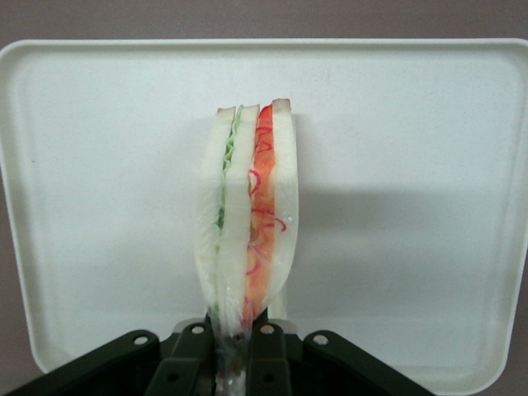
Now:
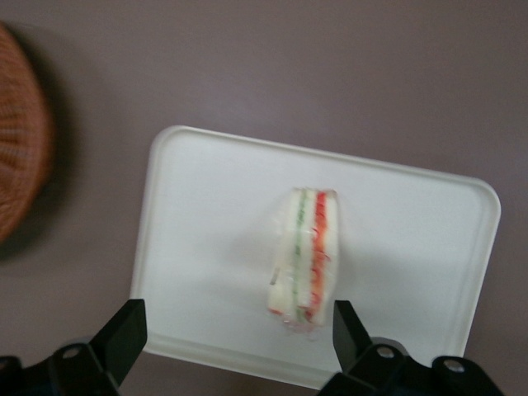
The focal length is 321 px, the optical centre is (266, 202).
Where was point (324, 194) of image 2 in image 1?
[268, 108]
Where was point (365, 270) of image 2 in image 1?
[352, 218]
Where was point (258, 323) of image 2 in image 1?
hidden
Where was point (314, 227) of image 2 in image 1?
[253, 167]
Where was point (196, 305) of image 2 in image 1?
[118, 312]
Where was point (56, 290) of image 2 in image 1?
out of view
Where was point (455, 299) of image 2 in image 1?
[493, 237]
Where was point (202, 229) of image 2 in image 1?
[97, 202]
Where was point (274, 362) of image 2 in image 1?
hidden
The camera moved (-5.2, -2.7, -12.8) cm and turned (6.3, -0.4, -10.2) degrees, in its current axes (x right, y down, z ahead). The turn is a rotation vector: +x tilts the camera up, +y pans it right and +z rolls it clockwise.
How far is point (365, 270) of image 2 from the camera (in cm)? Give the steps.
Same point in image 1: (352, 218)
Lens distortion: small
With the camera's turn undone = (352, 218) rotated by (-6.3, 0.4, 10.2) degrees = (348, 269)
Parallax in x = 348 - 365 = -17 px
Pixels from centre = 348 - 266 = 82 px
Depth = (focal length · move right - pixels from centre · move ahead) / parallax = (321 · (-5.2) - 82 · (-12.8)) / (-17) = (-1669.2 - (-1049.6)) / (-17) = -619.6 / (-17) = 36.4 cm
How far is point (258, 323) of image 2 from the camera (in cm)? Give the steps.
Same point in image 1: hidden, so can't triangulate
Estimated depth ≈ 37.1 cm
